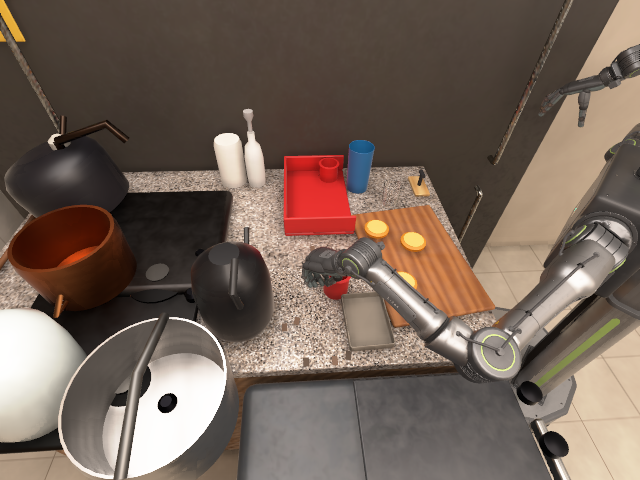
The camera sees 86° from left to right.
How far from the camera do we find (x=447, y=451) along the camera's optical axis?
827mm

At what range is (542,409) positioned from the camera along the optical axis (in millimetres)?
1483

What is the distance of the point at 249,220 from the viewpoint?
134.2cm

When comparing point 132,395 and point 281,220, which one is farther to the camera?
point 281,220

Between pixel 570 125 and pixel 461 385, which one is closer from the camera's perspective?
pixel 461 385

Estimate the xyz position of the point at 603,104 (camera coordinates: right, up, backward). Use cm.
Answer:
(142.8, 68.3, -174.2)

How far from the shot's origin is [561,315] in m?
2.110

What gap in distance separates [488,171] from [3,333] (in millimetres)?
1826

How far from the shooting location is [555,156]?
6.416ft

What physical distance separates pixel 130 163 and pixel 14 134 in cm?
42.2

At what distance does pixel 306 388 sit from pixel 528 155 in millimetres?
1462

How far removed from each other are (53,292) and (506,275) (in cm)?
240.5

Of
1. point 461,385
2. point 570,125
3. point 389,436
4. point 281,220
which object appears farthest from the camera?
point 570,125

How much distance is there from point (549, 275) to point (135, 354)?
1.015 metres

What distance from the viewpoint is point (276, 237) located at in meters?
1.283

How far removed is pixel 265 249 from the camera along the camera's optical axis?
1241 mm

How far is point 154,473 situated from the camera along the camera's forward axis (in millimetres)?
613

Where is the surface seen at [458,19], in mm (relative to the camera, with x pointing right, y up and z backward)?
(476, 758, -1190)

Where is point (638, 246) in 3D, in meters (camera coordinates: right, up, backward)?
(0.803, -0.016, -0.872)

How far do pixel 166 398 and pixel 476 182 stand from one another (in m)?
1.596

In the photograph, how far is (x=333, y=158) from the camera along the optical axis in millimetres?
1487

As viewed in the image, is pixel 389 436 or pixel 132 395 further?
pixel 389 436

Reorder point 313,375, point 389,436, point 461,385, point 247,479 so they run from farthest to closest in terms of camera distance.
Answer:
point 313,375 > point 461,385 > point 389,436 > point 247,479
